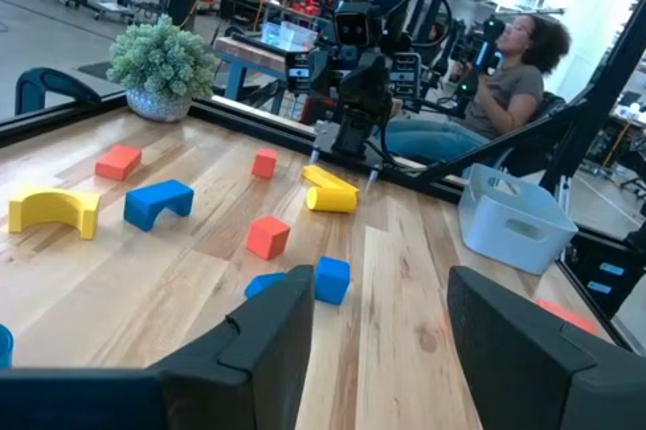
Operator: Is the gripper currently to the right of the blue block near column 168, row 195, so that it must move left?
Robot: yes
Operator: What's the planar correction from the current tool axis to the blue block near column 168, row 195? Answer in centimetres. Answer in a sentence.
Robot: Go 19 centimeters left and 7 centimeters down.
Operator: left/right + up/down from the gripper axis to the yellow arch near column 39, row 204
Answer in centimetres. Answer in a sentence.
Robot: Go 27 centimeters left and 6 centimeters down.
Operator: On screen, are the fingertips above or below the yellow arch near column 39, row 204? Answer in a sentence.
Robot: The fingertips appear below the yellow arch near column 39, row 204 in the image.
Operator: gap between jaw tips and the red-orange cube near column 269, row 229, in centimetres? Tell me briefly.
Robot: roughly 33 centimeters
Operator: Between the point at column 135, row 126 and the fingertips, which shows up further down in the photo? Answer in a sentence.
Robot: The fingertips are further down in the photo.
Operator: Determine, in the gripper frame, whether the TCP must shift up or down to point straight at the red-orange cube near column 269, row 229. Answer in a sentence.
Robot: Move the gripper down.
